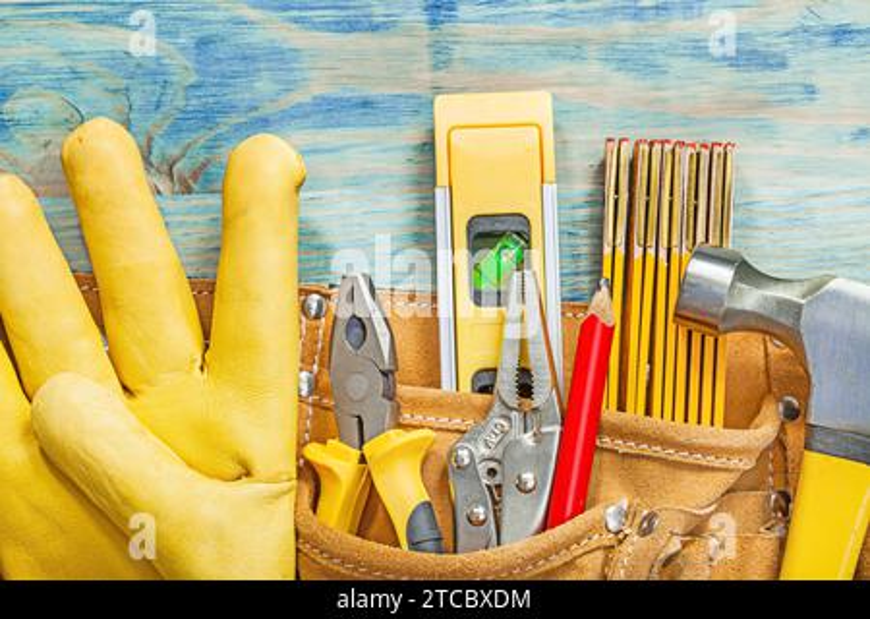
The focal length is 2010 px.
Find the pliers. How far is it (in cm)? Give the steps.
Location: (370, 428)
Endpoints: (347, 275), (405, 548)
Apparent size = sqrt((405 - 347)^2 + (548 - 275)^2) = 279 px
Real size ≈ 9.9 cm
Distance from the camera = focal length * real size / apparent size = 2010 * 9.9 / 279 = 71.3 cm
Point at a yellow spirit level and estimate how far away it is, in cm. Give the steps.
Location: (493, 221)
Endpoints: (482, 391), (501, 93)
Apparent size = sqrt((501 - 482)^2 + (391 - 93)^2) = 299 px
Real size ≈ 10.8 cm
Distance from the camera = focal length * real size / apparent size = 2010 * 10.8 / 299 = 72.6 cm
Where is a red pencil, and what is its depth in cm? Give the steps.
Location: (582, 411)
Endpoints: (561, 523), (606, 281)
Apparent size = sqrt((606 - 561)^2 + (523 - 281)^2) = 246 px
Real size ≈ 8.6 cm
Distance from the camera = focal length * real size / apparent size = 2010 * 8.6 / 246 = 70.3 cm
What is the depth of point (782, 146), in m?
0.740
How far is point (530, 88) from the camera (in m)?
0.740
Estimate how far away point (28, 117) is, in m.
0.750
